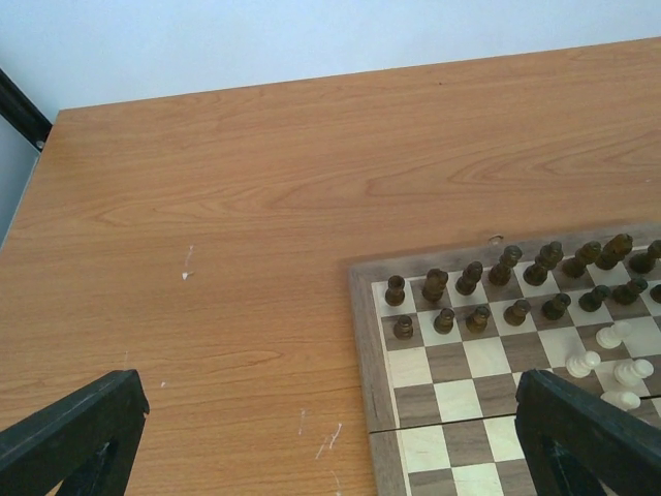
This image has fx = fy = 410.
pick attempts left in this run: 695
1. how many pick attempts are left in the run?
695 pick attempts
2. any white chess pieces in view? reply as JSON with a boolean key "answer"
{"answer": true}
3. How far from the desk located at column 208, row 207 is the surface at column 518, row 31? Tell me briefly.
Around 44.4 cm.
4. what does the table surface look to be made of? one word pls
Wood
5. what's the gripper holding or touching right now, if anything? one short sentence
The gripper isn't holding anything.
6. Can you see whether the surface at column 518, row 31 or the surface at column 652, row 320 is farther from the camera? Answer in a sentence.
The surface at column 518, row 31 sits farther back.
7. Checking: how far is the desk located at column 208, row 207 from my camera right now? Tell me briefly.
Around 45.2 cm.
